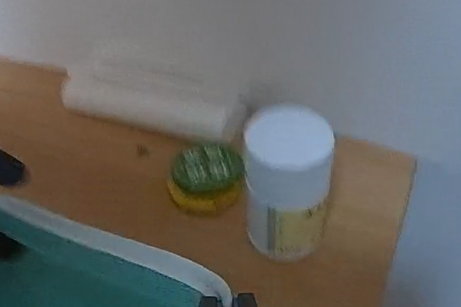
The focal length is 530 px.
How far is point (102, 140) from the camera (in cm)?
35.2
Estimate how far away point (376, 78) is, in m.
0.316
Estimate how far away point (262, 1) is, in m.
0.306
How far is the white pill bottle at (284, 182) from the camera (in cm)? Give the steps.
Real size ≈ 4.2 cm
Edges: (246, 182), (330, 182)
Apparent size = 330 - 246 = 84 px
Depth = focal length · real size / apparent size = 530 · 4.2 / 84 = 26.5 cm
